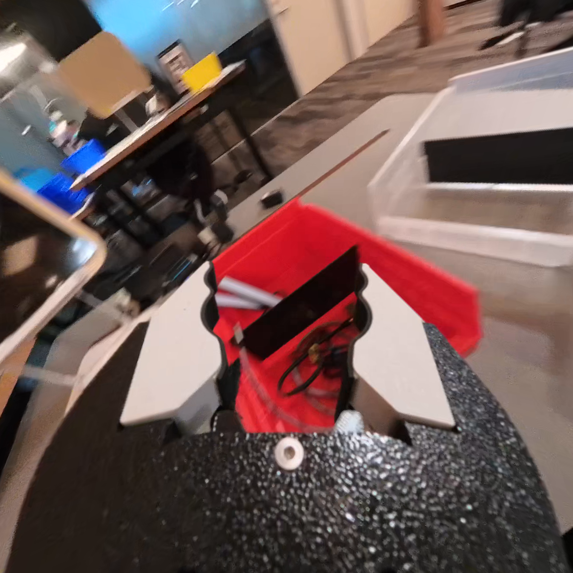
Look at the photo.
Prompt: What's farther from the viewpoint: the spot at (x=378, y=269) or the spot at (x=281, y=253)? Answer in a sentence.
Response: Out of the spot at (x=378, y=269) and the spot at (x=281, y=253), the one further from the camera is the spot at (x=281, y=253).

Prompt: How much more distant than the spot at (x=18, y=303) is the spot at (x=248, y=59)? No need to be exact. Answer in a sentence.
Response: Subtracting the depth of the spot at (x=18, y=303) from that of the spot at (x=248, y=59) gives 109 inches.

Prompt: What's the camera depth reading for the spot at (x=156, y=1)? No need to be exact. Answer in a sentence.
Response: The spot at (x=156, y=1) is at a depth of 100 inches.

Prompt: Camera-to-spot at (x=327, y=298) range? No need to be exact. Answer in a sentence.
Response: The z-distance from the camera to the spot at (x=327, y=298) is 13 inches.

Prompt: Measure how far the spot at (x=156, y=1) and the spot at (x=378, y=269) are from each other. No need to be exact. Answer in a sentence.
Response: Measured point to point, the spot at (x=156, y=1) and the spot at (x=378, y=269) are 159 inches apart.

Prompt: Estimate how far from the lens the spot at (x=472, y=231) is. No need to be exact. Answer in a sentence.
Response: The spot at (x=472, y=231) sits 11 inches from the camera.

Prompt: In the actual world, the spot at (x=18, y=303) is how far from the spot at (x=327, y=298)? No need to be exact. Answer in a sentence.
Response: The straight-line distance between the spot at (x=18, y=303) and the spot at (x=327, y=298) is 19 inches.

